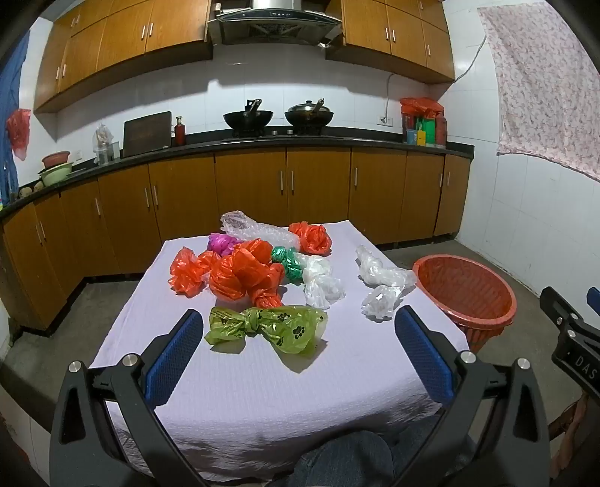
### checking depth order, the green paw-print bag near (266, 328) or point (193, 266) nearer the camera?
The green paw-print bag near (266, 328)

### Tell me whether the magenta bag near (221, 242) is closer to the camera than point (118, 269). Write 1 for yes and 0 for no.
1

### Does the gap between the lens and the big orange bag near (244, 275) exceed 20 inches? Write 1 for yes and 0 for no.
0

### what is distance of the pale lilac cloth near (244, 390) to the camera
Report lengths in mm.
About 225 millimeters

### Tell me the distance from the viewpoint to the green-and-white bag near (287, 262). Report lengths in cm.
About 41.3 centimeters

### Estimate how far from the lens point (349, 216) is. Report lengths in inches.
About 54.1 inches

